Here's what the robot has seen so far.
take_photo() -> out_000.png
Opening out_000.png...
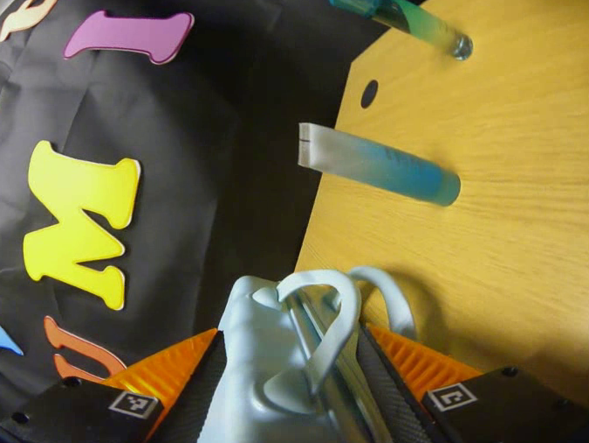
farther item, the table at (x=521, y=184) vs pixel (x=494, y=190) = pixel (x=494, y=190)
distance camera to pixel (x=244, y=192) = 49.9 centimeters
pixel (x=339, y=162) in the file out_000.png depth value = 15.5 centimeters
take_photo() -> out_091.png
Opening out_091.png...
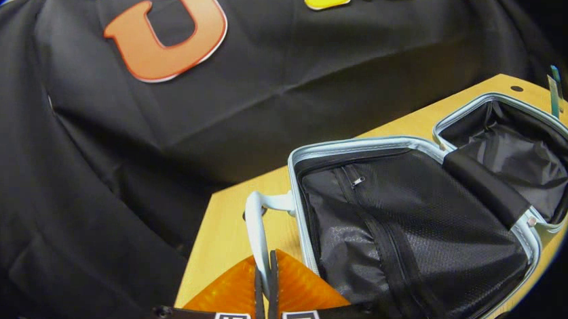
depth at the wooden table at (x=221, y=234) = 38.0 centimeters
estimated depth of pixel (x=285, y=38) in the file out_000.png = 46.3 centimeters
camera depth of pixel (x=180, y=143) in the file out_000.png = 46.0 centimeters
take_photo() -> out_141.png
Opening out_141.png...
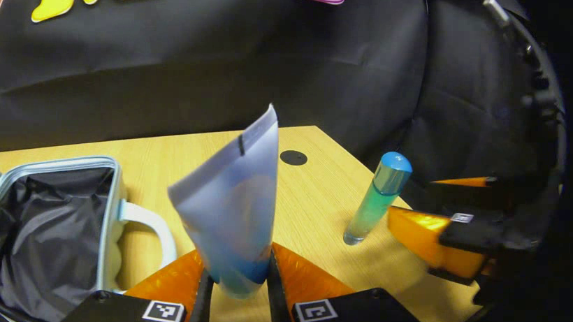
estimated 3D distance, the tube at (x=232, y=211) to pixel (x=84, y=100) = 46.2 centimeters
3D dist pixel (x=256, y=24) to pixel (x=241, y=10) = 4.5 centimeters
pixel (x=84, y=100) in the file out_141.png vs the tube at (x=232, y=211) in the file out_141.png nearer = the tube at (x=232, y=211) in the file out_141.png
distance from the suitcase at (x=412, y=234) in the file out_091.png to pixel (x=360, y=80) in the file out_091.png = 37.0 centimeters
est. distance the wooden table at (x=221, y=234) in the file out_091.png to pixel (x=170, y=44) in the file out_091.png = 47.5 centimeters
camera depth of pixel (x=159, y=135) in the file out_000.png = 45.1 centimeters
